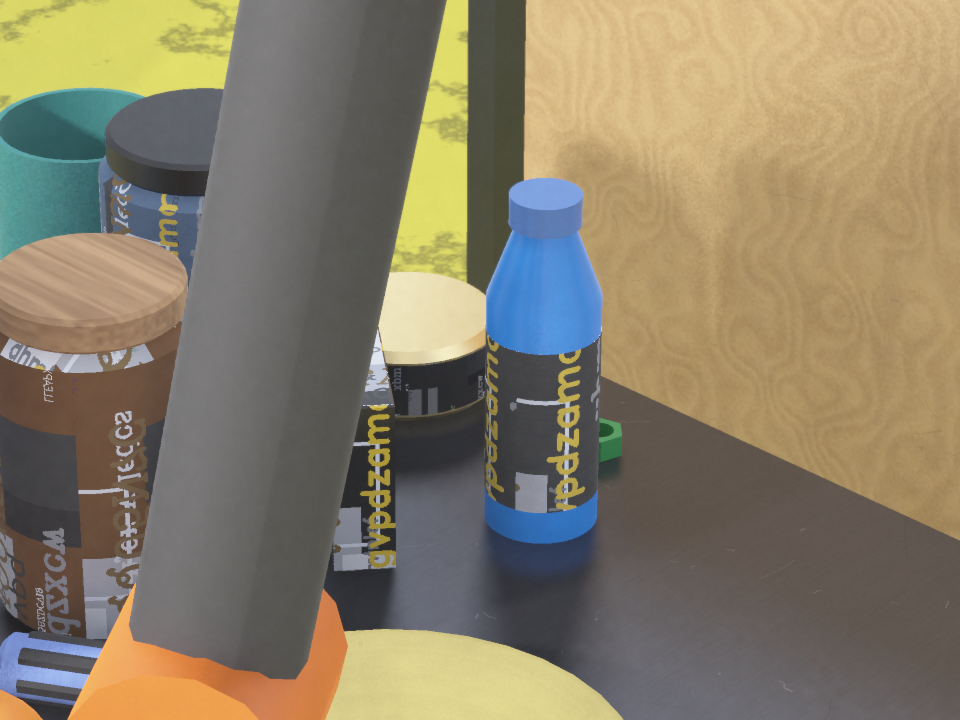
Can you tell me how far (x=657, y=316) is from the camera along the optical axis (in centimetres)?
188.9

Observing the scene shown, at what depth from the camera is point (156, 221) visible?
4.860ft

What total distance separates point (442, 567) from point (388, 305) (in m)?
0.172

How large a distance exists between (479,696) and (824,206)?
1.637 feet

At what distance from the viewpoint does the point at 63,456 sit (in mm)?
1360

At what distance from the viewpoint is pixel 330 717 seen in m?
1.350

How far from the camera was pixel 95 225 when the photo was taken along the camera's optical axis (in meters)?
1.565

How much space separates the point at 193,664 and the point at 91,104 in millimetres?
632

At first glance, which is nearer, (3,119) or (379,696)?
(379,696)

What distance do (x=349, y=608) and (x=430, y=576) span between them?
0.134 feet

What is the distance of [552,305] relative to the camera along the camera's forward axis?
1.425 meters

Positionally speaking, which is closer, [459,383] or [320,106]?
[320,106]

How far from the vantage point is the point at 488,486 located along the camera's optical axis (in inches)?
58.28

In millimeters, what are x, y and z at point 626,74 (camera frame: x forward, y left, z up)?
(1841, -77, 149)

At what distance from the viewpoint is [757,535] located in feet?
4.867

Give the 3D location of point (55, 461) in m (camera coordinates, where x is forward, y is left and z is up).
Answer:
(1.362, 0.164, -0.039)

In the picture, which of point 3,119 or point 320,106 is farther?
point 3,119
